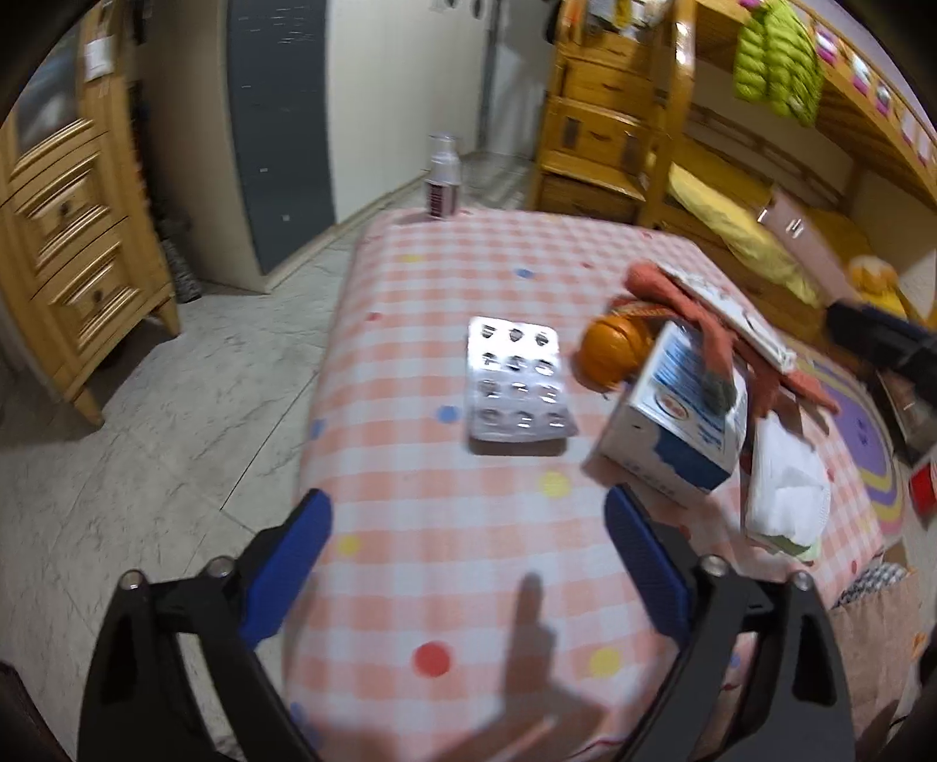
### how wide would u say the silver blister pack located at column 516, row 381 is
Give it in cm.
I'd put it at 5.9 centimetres.

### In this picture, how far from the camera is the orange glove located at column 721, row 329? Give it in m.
It's roughly 0.185 metres from the lens.

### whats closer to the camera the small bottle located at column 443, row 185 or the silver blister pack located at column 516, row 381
The silver blister pack is closest.

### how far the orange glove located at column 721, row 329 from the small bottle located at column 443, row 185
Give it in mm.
Roughly 293 millimetres.

